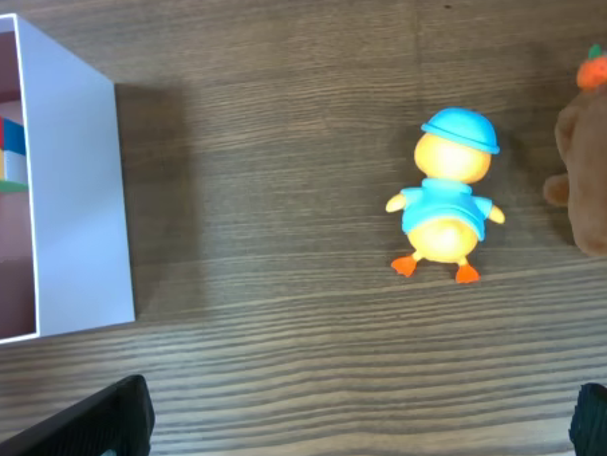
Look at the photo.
Horizontal side of the blue cap at pixel (456, 124) where the fingertips appear: left
The vertical direction in the image that takes the gripper toward the blue cap at pixel (456, 124) is up.
